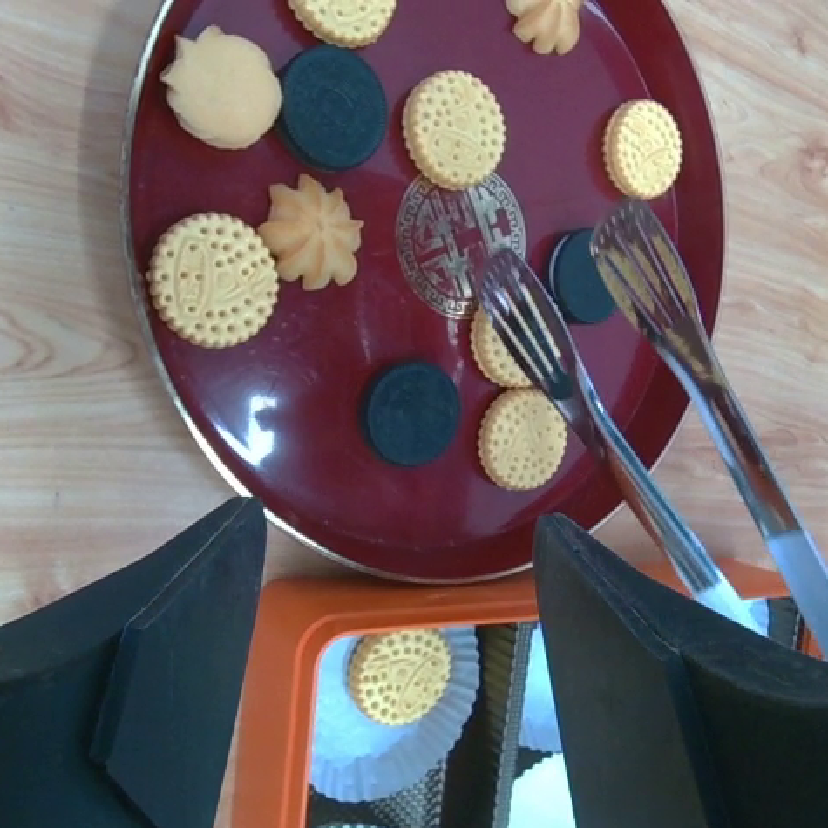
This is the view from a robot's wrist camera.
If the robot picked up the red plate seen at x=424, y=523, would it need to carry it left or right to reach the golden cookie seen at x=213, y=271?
Left

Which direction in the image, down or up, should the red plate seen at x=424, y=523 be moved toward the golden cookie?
Up

